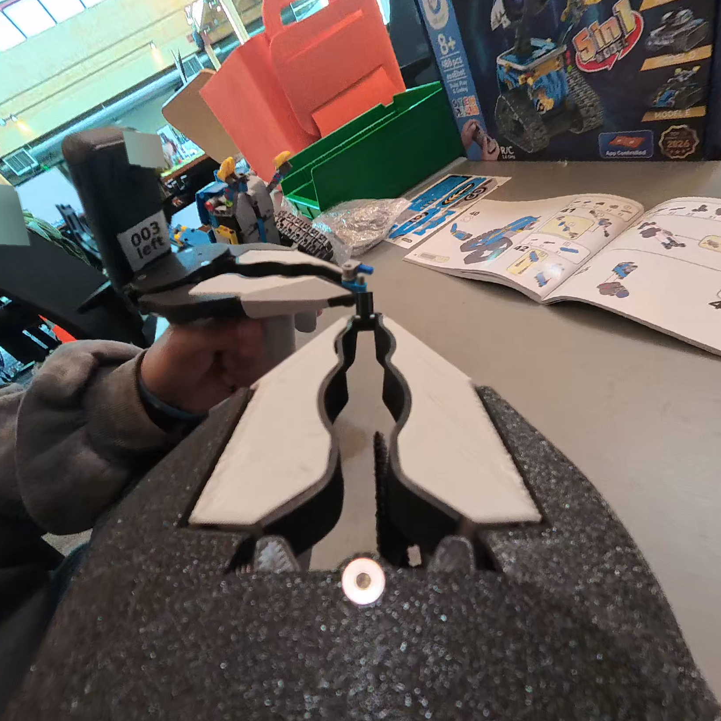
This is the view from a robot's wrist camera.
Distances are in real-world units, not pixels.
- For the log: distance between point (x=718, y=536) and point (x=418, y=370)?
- Roughly 15 centimeters
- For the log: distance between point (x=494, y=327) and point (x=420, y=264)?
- Roughly 14 centimeters
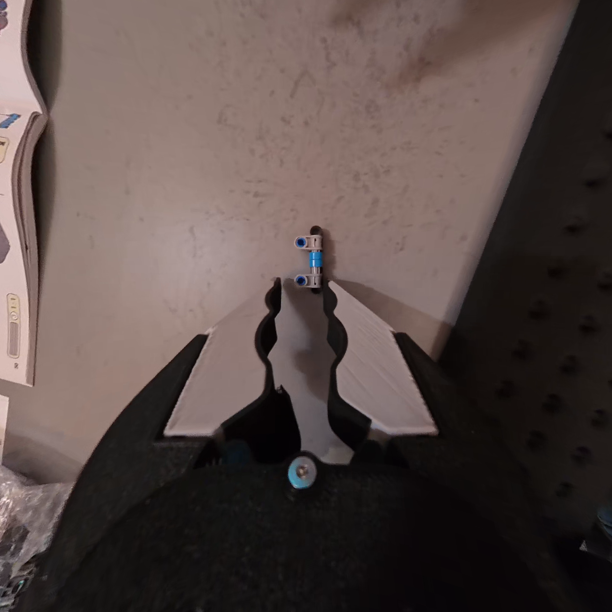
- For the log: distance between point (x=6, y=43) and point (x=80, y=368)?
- Roughly 20 centimeters
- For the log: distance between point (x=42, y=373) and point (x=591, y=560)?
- Roughly 36 centimeters
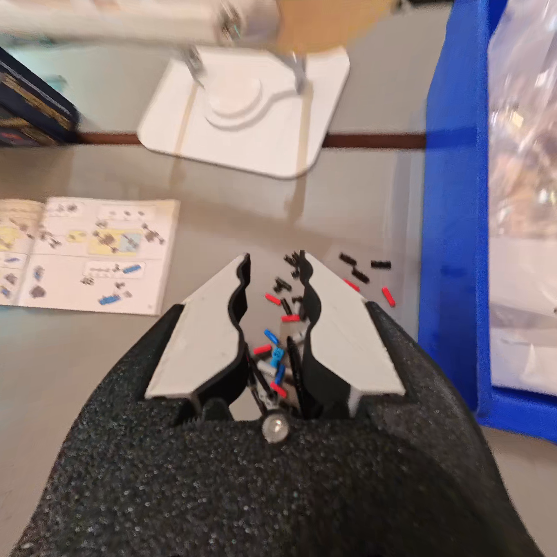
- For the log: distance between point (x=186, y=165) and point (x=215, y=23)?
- Roughly 18 centimeters
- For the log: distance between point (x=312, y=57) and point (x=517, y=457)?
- Roughly 41 centimeters
